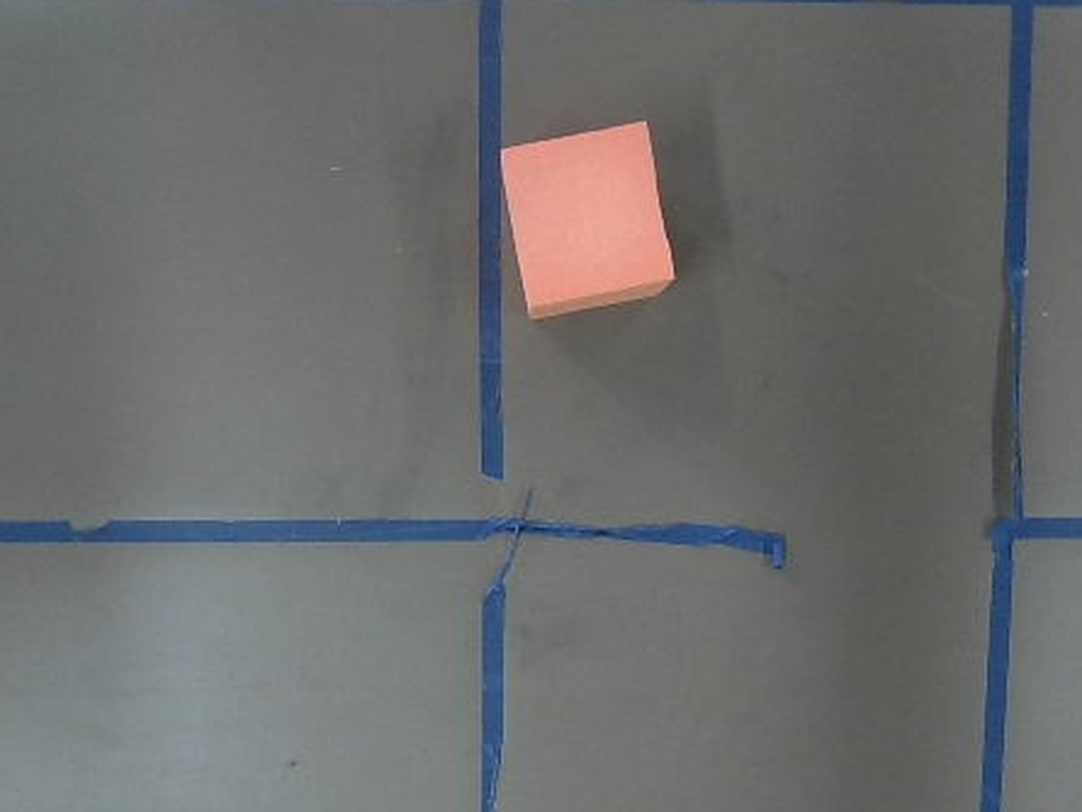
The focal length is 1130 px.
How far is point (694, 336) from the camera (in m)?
0.51
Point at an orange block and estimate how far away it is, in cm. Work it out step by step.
Pixel: (582, 198)
Edges: (572, 137), (604, 304)
Size in pixels = sqrt((604 - 572)^2 + (304 - 137)^2) = 170 px
Physical size: about 6.7 cm
Distance = focal length * physical size / size in pixels = 1130 * 6.7 / 170 = 44.5 cm
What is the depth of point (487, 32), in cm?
49.3
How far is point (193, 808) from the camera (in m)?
0.53
